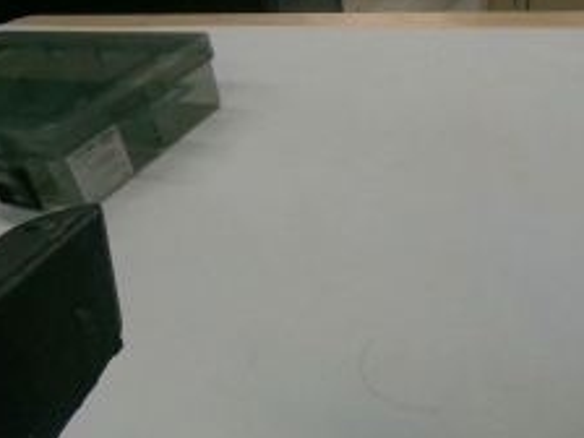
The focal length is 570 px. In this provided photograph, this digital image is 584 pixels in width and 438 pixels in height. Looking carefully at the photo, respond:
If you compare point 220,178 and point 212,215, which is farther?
point 220,178

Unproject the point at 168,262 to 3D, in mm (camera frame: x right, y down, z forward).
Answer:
(-52, 19, 249)

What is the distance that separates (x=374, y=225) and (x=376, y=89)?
0.478 feet

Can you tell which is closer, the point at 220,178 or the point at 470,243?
the point at 470,243

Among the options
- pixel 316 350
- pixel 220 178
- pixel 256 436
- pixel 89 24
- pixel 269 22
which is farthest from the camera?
pixel 89 24

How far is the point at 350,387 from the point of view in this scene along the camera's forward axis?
0.175m

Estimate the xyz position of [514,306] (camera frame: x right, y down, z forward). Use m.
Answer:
(0.077, 0.030, 0.188)

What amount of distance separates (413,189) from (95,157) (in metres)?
0.158

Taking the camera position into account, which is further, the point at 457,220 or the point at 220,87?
the point at 220,87

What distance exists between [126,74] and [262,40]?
7.51 inches

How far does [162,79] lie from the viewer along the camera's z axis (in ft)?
1.063

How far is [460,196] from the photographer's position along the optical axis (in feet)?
0.809

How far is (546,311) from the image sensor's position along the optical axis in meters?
0.183

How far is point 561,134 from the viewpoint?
0.274 metres

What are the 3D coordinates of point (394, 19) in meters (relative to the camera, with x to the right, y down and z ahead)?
(0.099, -0.190, 0.537)

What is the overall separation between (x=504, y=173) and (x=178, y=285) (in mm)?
154

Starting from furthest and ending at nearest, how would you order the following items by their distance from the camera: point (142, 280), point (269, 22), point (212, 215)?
point (269, 22) → point (212, 215) → point (142, 280)

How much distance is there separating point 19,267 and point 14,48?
0.410m

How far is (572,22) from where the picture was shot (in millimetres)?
446

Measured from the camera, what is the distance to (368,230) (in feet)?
0.785

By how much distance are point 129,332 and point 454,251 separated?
0.420 feet

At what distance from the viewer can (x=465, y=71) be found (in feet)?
1.170

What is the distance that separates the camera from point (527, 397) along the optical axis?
158 mm
